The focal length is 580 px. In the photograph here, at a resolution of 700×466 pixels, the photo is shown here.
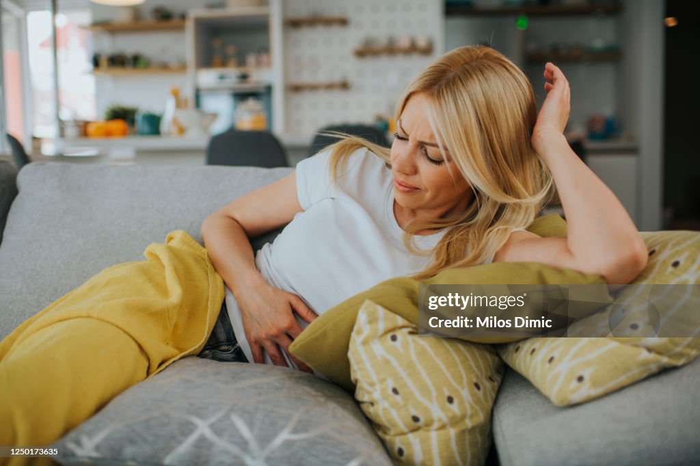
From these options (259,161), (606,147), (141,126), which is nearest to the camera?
(259,161)

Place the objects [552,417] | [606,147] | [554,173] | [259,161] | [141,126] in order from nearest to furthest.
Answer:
[552,417] → [554,173] → [259,161] → [141,126] → [606,147]

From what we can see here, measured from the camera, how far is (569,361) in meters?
0.82

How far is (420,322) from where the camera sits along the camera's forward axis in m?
0.89

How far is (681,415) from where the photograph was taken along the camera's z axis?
0.74m

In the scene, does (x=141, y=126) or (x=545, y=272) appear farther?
(x=141, y=126)

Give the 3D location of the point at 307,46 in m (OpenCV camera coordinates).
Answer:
(-0.44, -1.96, 6.12)

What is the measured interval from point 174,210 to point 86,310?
53 cm

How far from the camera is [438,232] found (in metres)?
1.17

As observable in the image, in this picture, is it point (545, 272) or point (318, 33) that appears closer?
point (545, 272)

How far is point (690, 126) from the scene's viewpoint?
6.92 meters

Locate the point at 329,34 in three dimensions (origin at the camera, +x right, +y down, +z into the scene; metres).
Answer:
(-0.22, -2.07, 6.09)

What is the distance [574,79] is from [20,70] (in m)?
6.24

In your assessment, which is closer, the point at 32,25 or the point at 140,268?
the point at 140,268

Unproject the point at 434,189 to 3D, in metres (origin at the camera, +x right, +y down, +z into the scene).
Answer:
(0.16, -0.08, 1.13)

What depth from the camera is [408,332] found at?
88 cm

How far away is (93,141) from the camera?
3.97 m

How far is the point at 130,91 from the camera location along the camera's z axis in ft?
23.3

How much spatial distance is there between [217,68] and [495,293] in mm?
6030

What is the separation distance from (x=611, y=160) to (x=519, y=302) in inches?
175

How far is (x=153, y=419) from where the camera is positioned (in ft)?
2.53

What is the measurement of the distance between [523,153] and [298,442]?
0.70 metres

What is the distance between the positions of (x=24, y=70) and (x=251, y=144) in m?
5.57
